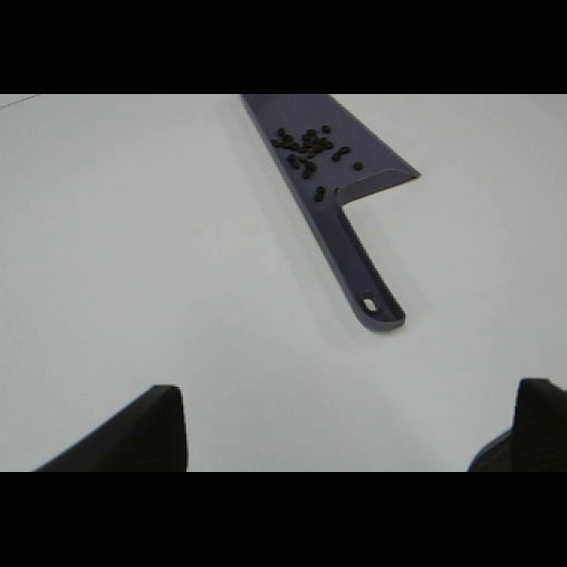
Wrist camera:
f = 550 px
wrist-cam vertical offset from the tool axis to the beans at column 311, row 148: Up by 0.3 centimeters.
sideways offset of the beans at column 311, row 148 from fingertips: Left by 2.5 centimeters.
